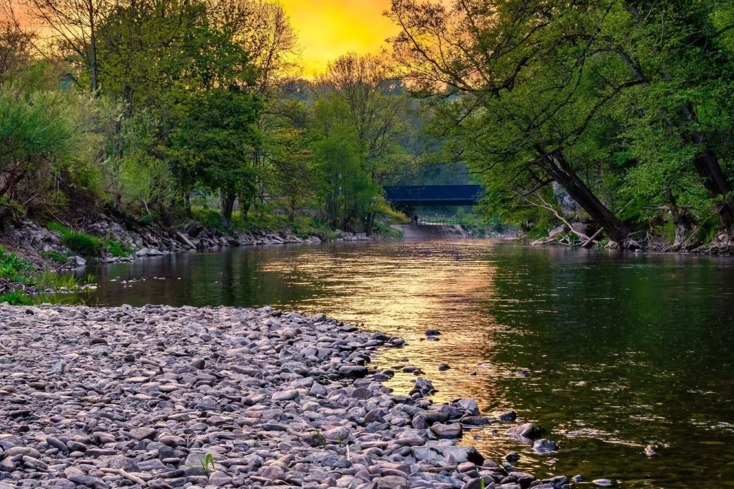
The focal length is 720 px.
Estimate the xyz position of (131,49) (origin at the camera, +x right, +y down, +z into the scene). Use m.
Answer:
(-14.80, -12.31, 46.32)

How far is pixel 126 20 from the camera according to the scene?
46015mm

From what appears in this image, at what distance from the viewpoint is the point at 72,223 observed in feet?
108

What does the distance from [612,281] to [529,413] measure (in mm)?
14229

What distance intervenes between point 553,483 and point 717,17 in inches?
1031

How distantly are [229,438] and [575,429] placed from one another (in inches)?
122

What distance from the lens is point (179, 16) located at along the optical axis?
1890 inches

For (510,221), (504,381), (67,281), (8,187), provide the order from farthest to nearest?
(510,221) → (8,187) → (67,281) → (504,381)

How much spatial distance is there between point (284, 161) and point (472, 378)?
51.0 meters

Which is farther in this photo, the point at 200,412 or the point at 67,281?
the point at 67,281

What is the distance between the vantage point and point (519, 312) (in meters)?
14.4

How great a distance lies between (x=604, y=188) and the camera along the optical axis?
45.3 m

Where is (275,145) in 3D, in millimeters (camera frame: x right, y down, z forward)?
(-7233, -7836, 57667)

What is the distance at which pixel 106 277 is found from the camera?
2394 centimetres

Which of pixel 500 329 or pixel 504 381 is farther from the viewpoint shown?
pixel 500 329

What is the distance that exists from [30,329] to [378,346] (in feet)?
17.1

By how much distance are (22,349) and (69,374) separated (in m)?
1.60

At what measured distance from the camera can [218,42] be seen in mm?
51340

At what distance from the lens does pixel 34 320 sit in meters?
12.1

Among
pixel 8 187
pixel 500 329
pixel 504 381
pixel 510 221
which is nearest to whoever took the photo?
pixel 504 381

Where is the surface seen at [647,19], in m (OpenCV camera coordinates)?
(10.75, -8.62, 26.92)

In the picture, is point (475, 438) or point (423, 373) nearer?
point (475, 438)

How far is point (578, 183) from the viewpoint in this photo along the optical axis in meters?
37.8
